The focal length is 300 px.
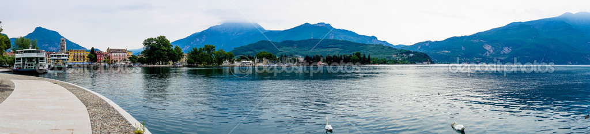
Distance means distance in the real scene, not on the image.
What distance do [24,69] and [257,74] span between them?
5479cm

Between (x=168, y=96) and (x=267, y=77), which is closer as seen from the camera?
(x=168, y=96)

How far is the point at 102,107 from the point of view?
1633cm

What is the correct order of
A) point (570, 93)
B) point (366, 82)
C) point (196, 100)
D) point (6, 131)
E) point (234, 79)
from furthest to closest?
point (234, 79) → point (366, 82) → point (570, 93) → point (196, 100) → point (6, 131)

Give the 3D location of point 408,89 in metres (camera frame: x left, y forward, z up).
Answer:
(-13.77, 37.06, -2.70)

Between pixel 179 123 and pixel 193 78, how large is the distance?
1721 inches

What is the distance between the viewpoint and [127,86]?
120 ft

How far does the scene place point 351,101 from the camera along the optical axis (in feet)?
79.8

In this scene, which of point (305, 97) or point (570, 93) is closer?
point (305, 97)

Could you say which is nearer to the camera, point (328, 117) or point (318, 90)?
point (328, 117)

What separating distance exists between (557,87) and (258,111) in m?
42.1

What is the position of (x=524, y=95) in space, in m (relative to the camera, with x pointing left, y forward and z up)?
(-23.04, 30.64, -2.81)

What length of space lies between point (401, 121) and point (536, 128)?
6.44m

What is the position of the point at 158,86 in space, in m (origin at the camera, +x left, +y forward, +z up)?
(16.89, 37.75, -2.46)

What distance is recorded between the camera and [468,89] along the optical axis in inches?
1453

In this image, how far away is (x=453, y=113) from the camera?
63.2 feet

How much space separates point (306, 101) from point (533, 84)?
40088 mm

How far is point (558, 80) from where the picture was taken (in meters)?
54.6

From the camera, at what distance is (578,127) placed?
51.1 feet

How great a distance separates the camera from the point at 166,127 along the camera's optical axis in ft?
45.8

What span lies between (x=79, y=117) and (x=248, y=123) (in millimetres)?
7202

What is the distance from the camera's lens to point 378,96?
2831cm

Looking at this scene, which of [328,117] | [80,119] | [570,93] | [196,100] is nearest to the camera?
[80,119]
